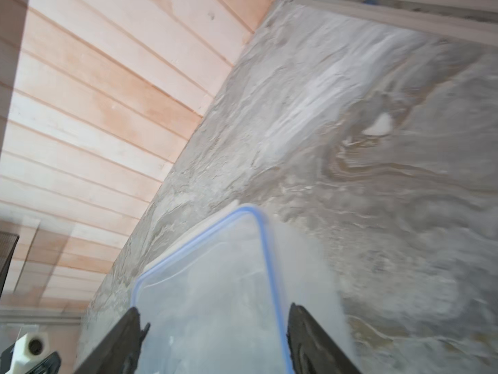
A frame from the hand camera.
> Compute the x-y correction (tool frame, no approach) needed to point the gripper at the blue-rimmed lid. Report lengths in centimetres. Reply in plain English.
The in-plane displacement between the gripper axis and the blue-rimmed lid amounts to 0.3 centimeters left and 20.3 centimeters down.
